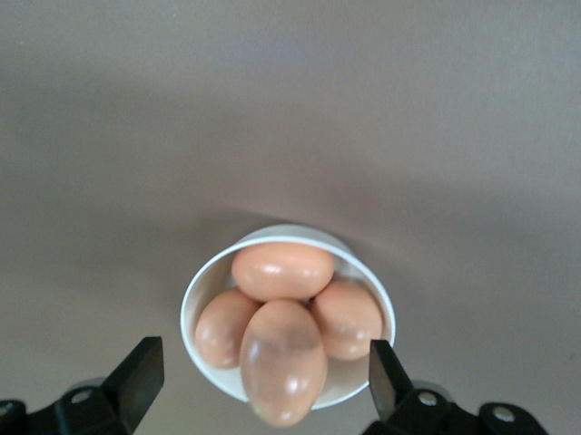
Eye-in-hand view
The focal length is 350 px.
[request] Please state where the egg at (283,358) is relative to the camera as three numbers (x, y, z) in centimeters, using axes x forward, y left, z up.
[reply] [17.5, 0.5, -7.0]
